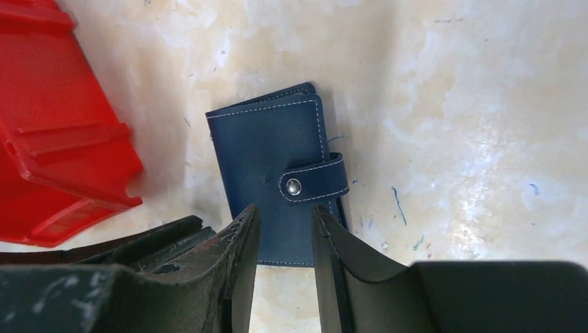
What depth would a depth sensor at the camera report for the surface at [60, 238] (cm)? A rough figure will do. Answer in a sentence. Answer: The surface at [60, 238] lies at roughly 24 cm from the camera.
What depth would a depth sensor at the camera report for the surface at [543, 53] (cm)? A rough figure will do. Use a full sentence. Answer: The distance from the camera to the surface at [543, 53] comes out to 14 cm.
Could you tell me how far apart the surface at [52, 96] and the surface at [19, 189] really are (cm)? A rough figure will do. Answer in a sentence. Answer: The actual distance between the surface at [52, 96] and the surface at [19, 189] is close to 10 cm.
The surface at [52, 96] and the surface at [87, 81]: which one is nearer to the camera? Answer in a sentence. Answer: Checking the surface at [52, 96] against the surface at [87, 81], the one with less depth is the surface at [52, 96].
